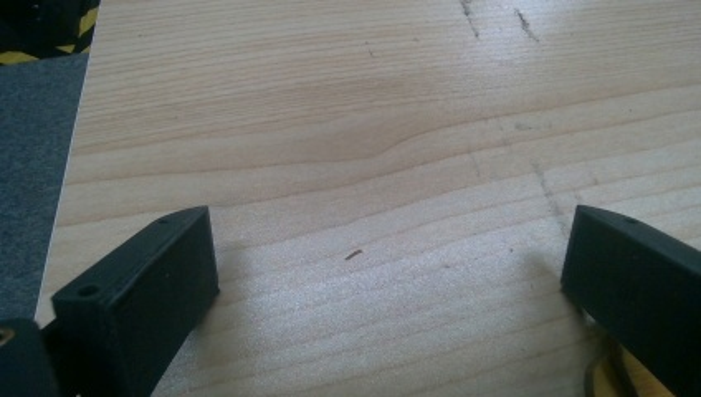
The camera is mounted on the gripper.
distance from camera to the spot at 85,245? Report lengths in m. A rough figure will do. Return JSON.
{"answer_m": 0.10}

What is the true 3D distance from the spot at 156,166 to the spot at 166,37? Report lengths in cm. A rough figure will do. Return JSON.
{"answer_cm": 6}

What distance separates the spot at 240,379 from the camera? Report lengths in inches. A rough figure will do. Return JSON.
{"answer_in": 3}

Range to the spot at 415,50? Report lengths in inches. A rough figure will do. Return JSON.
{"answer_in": 5}

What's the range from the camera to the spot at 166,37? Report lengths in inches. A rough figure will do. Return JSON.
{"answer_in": 6}

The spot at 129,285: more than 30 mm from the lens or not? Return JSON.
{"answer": true}

